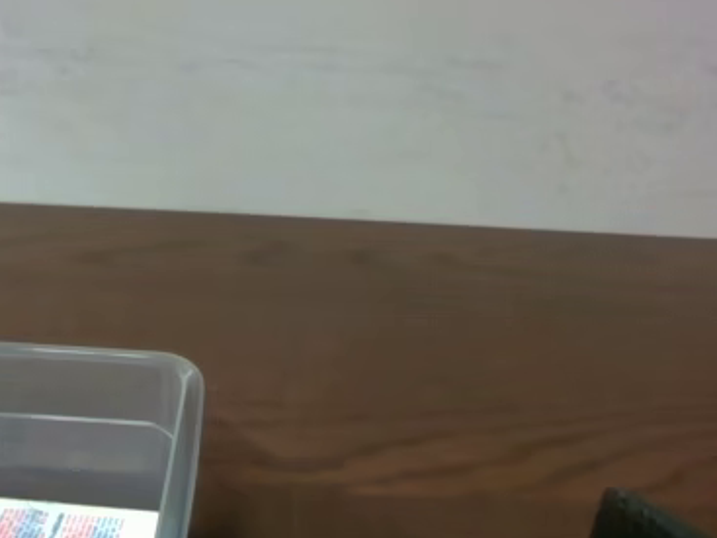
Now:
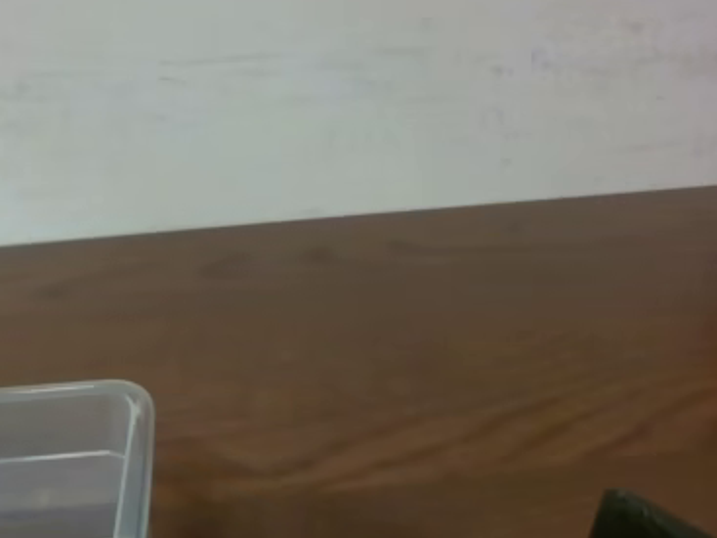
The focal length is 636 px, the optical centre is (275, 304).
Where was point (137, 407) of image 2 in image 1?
[188, 384]
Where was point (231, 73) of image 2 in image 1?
[301, 63]
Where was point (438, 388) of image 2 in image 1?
[472, 407]
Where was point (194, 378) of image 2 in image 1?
[228, 362]
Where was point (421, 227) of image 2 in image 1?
[467, 244]
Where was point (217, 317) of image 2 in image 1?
[256, 305]
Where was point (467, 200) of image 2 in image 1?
[517, 223]
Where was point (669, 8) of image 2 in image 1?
out of view
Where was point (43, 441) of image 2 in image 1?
[85, 403]
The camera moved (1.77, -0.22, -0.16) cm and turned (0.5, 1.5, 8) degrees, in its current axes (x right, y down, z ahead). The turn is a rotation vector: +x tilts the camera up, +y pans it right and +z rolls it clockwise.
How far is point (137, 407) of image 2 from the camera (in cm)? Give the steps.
In image 1: (188, 384)
Lens distortion: small
Without the rotation = (188, 384) rotated by (-0.5, -1.5, -8) degrees = (183, 402)
Shift in x = 183 − 137 = 46 px
Pixels from centre = 183 − 275 = -92 px
Depth = (focal length × move right − pixels from centre × move ahead) / shift = (636 × 1.77 − (-92) × (-0.16)) / 46 = (1125.72 − 14.72) / 46 = 1111 / 46 = 24.2 cm
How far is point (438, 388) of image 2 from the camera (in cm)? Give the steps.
In image 1: (472, 407)
Lens distortion: small
Without the rotation = (472, 407) rotated by (-0.5, -1.5, -8) degrees = (467, 385)
Shift in x = 467 − 438 = 29 px
Pixels from centre = 467 − 275 = 192 px
Depth = (focal length × move right − pixels from centre × move ahead) / shift = (636 × 1.77 − 192 × (-0.16)) / 29 = (1125.72 − (-30.72)) / 29 = 1156.44 / 29 = 39.9 cm
